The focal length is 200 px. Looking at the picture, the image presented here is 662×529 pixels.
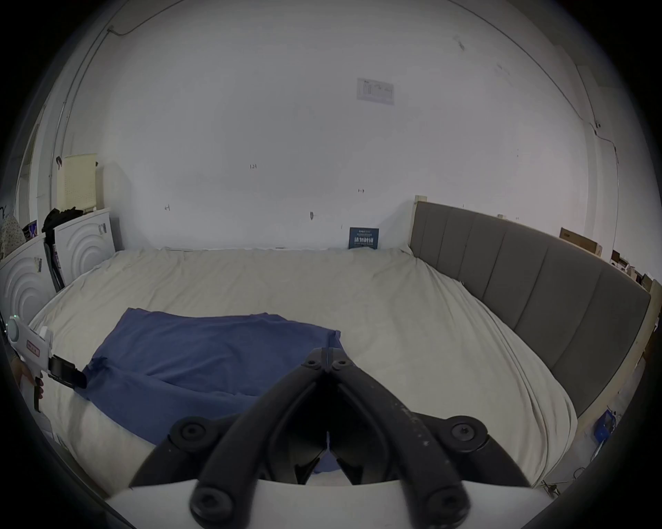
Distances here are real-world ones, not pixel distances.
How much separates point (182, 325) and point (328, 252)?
758 millimetres

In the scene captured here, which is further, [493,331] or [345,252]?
[345,252]

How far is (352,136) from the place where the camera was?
92.6 cm

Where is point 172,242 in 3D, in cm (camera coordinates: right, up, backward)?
(-107.2, 15.0, -103.8)

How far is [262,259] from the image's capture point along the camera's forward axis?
2.871ft

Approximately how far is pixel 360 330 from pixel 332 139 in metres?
0.970

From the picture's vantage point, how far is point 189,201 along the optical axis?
3.155 ft

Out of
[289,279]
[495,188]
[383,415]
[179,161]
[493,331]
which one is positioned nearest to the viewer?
[383,415]

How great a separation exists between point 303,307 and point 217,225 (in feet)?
2.843

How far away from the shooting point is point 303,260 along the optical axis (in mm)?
880

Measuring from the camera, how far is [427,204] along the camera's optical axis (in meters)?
0.887

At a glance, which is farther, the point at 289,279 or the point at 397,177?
the point at 397,177

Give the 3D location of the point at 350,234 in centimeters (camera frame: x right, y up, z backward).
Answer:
(11.5, 17.8, -113.0)

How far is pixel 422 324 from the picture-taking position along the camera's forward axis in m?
0.459

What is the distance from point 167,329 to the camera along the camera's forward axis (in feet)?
1.200

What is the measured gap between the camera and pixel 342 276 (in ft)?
2.378

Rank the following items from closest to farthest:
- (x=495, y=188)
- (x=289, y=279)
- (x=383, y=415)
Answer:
(x=383, y=415)
(x=289, y=279)
(x=495, y=188)

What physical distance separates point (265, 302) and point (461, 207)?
1315 mm

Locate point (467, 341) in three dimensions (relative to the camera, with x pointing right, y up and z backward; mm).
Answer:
(330, -184, -375)

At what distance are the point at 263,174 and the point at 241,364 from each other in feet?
3.171

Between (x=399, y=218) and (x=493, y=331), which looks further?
(x=399, y=218)

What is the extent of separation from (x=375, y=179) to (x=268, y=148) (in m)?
0.623

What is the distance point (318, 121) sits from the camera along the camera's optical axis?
0.881 metres
